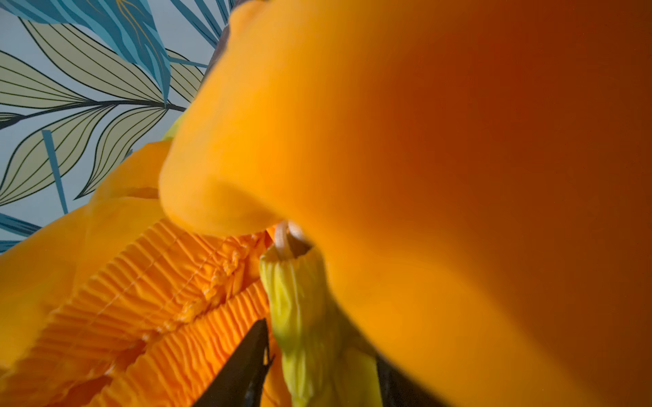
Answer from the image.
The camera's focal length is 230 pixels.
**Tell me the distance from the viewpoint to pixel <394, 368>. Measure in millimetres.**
about 72 mm

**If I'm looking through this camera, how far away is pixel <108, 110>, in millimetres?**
about 400 mm

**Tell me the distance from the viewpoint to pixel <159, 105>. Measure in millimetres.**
about 450 mm

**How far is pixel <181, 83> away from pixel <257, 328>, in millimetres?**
about 530 mm

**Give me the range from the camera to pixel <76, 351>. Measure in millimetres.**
about 99 mm

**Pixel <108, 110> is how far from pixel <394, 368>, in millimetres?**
about 549 mm

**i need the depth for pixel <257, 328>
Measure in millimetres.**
about 85 mm

